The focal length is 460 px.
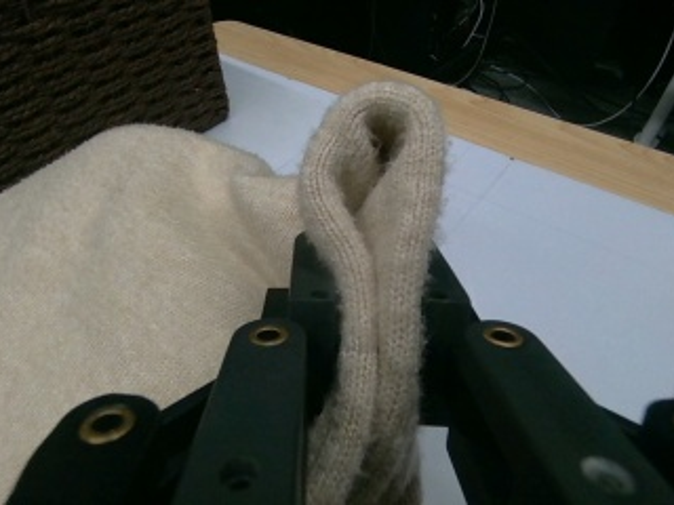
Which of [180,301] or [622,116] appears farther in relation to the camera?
[622,116]

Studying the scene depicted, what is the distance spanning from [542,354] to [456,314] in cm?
1.6

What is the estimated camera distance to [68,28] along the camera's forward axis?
0.768ft

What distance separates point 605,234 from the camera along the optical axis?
0.259 meters

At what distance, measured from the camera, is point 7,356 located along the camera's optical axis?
0.157m

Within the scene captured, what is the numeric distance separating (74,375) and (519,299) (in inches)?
7.71

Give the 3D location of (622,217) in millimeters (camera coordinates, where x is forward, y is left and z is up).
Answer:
(267, -164, 20)

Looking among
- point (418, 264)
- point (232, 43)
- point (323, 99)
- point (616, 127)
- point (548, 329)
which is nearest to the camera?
point (418, 264)

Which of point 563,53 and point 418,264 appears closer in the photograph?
point 418,264

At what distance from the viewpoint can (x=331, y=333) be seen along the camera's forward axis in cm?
8.1

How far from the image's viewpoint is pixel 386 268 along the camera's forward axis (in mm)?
82

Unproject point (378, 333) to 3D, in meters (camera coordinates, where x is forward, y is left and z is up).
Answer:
(0.081, -0.007, -0.014)

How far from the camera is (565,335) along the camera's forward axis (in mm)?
215

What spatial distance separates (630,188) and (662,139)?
1.431 meters

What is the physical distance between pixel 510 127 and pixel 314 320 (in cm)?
34.0

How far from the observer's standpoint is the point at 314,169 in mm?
91

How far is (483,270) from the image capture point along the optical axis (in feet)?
0.797

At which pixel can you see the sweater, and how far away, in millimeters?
(373,211), 90 millimeters
